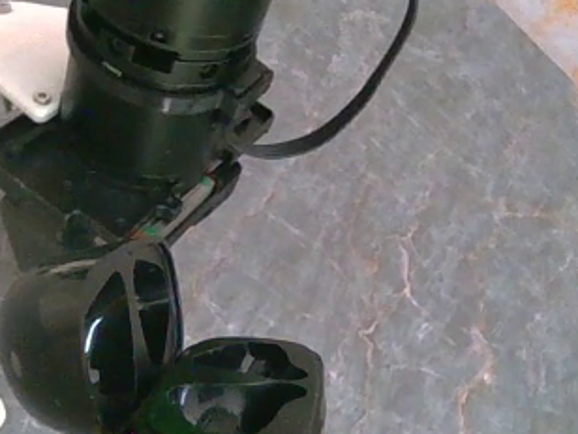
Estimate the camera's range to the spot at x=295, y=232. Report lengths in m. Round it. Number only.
0.42

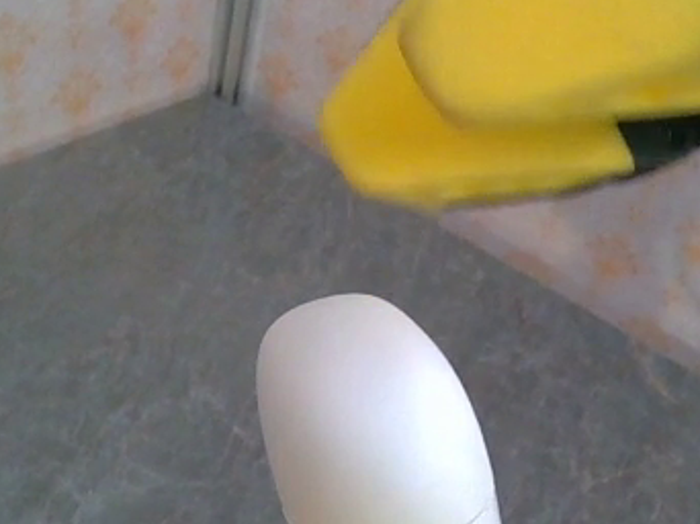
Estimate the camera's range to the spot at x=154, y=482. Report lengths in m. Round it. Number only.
0.52

